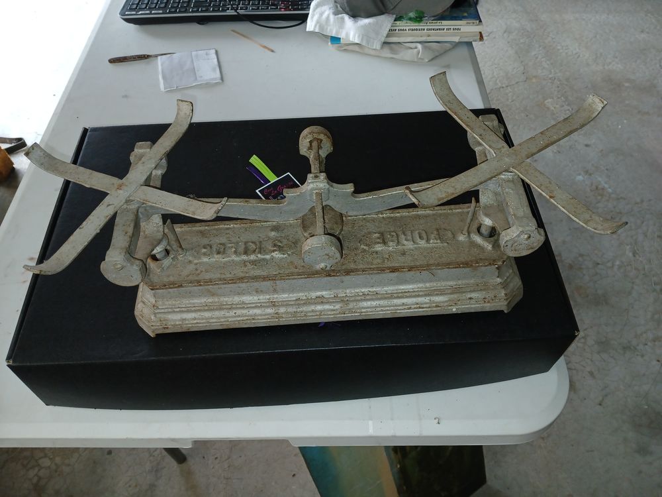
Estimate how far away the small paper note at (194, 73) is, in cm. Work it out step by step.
Endpoints: (158, 75), (220, 65)
Physical size ≈ 11.5 cm
Apparent size = √((220 - 158)² + (75 - 65)²) = 63 px
Focal length ≈ 500 px
Distance from the camera = focal length × physical size / apparent size = 500 × 11.5 / 63 = 91.3 cm
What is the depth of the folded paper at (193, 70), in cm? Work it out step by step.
Endpoints: (158, 75), (220, 65)
Physical size ≈ 11.5 cm
Apparent size = √((220 - 158)² + (75 - 65)²) = 63 px
Distance from the camera = focal length × physical size / apparent size = 500 × 11.5 / 63 = 91.3 cm
